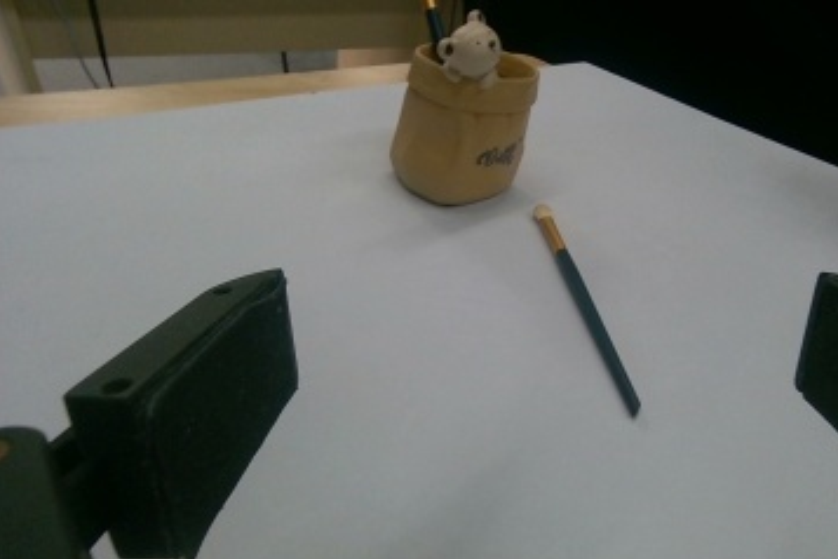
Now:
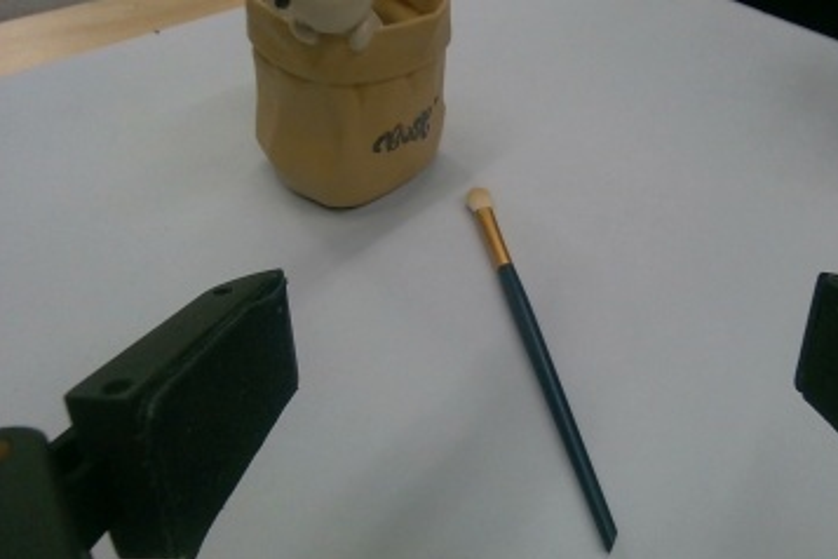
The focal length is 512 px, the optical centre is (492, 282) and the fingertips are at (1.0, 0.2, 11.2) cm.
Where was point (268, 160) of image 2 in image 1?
[394, 171]
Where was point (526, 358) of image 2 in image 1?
[578, 314]
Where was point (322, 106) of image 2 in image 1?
[452, 125]
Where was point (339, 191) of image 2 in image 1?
[446, 189]
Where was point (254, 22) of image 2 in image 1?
[415, 70]
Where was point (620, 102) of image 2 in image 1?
[650, 173]
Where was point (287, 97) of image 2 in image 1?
[427, 120]
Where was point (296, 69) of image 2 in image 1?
[441, 98]
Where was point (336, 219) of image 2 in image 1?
[437, 212]
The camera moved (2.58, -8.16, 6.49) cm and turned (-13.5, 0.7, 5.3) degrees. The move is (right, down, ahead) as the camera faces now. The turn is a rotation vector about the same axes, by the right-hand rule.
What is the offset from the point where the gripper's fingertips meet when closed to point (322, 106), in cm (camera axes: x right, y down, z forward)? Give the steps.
In image 1: (452, 125)
Lens distortion: small
With the camera's turn undone = (452, 125) rotated by (13.5, -0.7, -5.3) degrees = (419, -15)
Parallax in y = -15 - 106 = -121 px
Pixels from centre = -15 - 282 = -297 px
Depth = (focal length × move down - pixels from centre × move ahead) / parallax = (512 × (-8.16) - (-297) × 6.49) / (-121) = (-4177.92 - (-1927.53)) / (-121) = -2250.39 / (-121) = 18.6 cm
Right of the camera = (x - centre x) × depth / focal length = (322 - 492) × 18.6 / 512 = -6.2 cm
Down from the camera = (y - centre y) × depth / focal length = (106 - 282) × 18.6 / 512 = -6.4 cm
Offset = (right, down, depth) - fingertips = (-6.2, -6.4, 18.6) - (1.0, 0.2, 11.2) = (-7.2, -6.6, 7.4) cm
Would the fingertips close on that exact spot? no
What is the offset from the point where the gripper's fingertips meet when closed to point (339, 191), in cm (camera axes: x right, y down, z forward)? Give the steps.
In image 1: (446, 189)
Lens distortion: small
With the camera's turn undone = (446, 189) rotated by (13.5, -0.7, -5.3) degrees = (421, 62)
Parallax in y = 62 - 191 = -129 px
Pixels from centre = 62 - 282 = -220 px
Depth = (focal length × move down - pixels from centre × move ahead) / parallax = (512 × (-8.16) - (-220) × 6.49) / (-129) = (-4177.92 - (-1427.8)) / (-129) = -2750.12 / (-129) = 21.3 cm
Right of the camera = (x - centre x) × depth / focal length = (339 - 492) × 21.3 / 512 = -6.4 cm
Down from the camera = (y - centre y) × depth / focal length = (191 - 282) × 21.3 / 512 = -3.8 cm
Offset = (right, down, depth) - fingertips = (-6.4, -3.8, 21.3) - (1.0, 0.2, 11.2) = (-7.4, -4.0, 10.1) cm
Would the fingertips close on that exact spot? no
